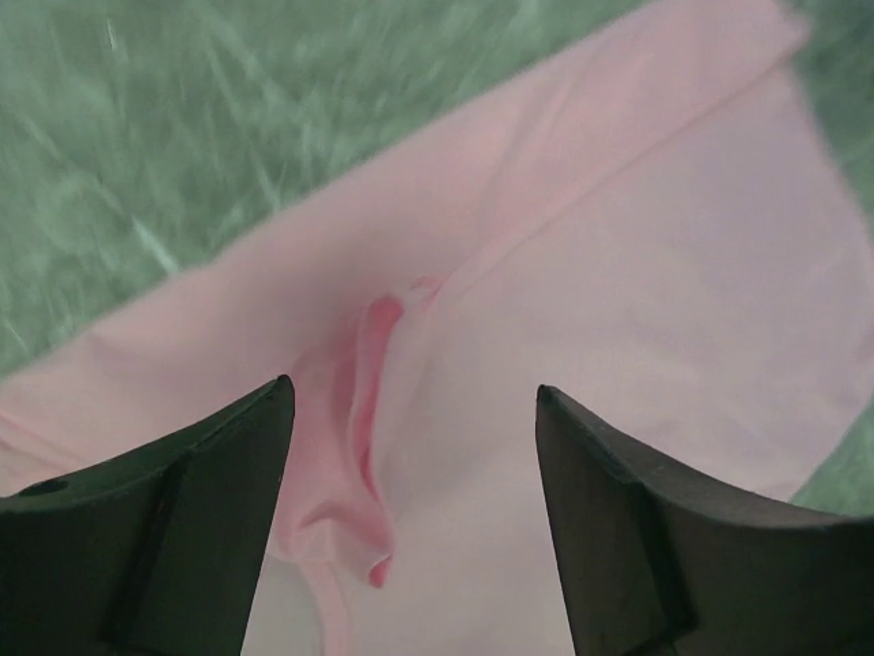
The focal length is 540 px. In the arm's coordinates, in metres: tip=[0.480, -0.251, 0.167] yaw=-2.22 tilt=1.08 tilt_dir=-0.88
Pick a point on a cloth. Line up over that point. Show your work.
Cloth: pixel (626, 231)
Going straight down, the gripper lands at: (321, 402)
Gap right in the picture ≈ 0.200 m
Gap up in the picture ≈ 0.119 m
Picture right, in the arm's axes = (cos(yaw), sin(yaw)) = (cos(-2.22), sin(-2.22)) = (-0.605, -0.797)
Picture up, in the arm's axes = (-sin(yaw), cos(yaw)) = (0.797, -0.605)
Move = gap right * picture right + gap up * picture up = 0.200 * (-0.605, -0.797) + 0.119 * (0.797, -0.605) = (-0.026, -0.231) m
Target = tip + move = (0.480, -0.251) + (-0.026, -0.231) = (0.454, -0.482) m
Distance to move = sqrt((-0.026)^2 + (-0.231)^2) = 0.232 m
Lined up already (within 0.02 m)? 0.232 >= 0.02, so no
